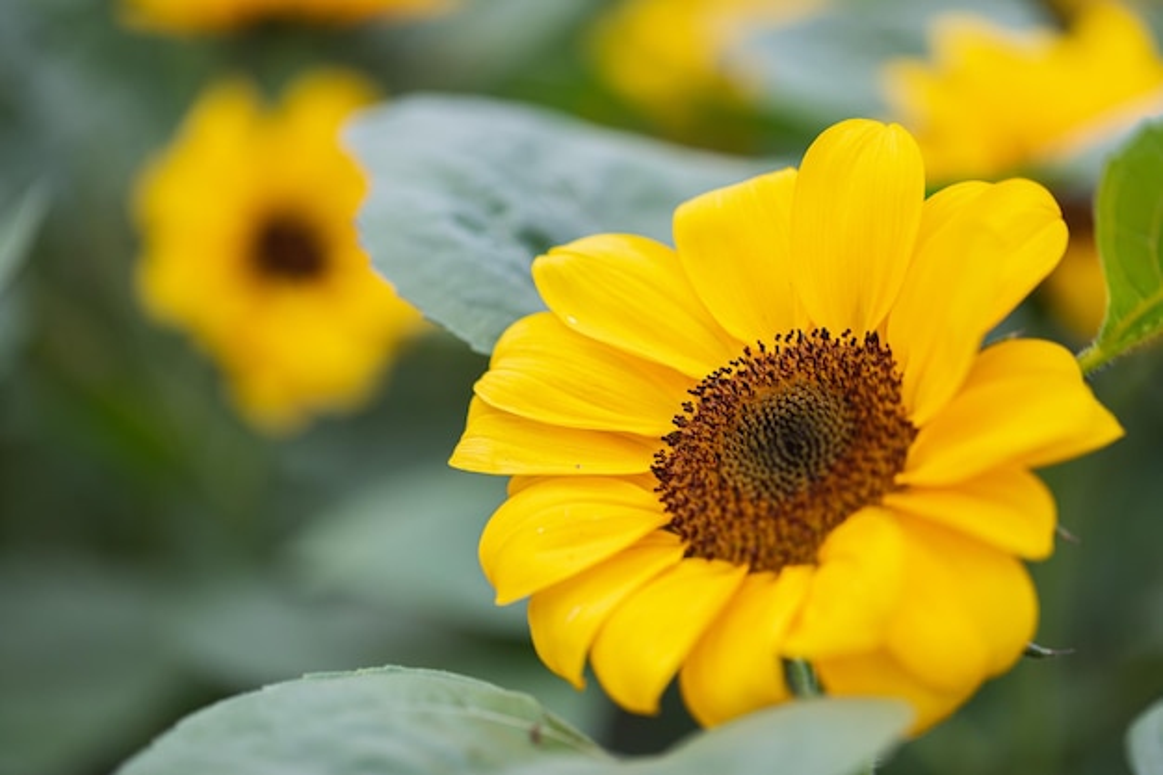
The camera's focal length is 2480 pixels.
depth at the dark brown disc florets located at (784, 448) ... 43.2 cm
spatial distance the yellow sunflower located at (786, 437) to the yellow petal located at (968, 281) ... 5.6 cm
range delta the green leaf located at (508, 199) minus the yellow petal located at (968, 281) ... 12.5 cm
the yellow sunflower located at (786, 437) to the spot at (929, 575) depth separation ... 5.7 cm
range the green leaf located at (508, 199) to the spot at (1015, 391) ... 15.9 cm
the spot at (890, 331) z distance from camera ... 41.9 cm
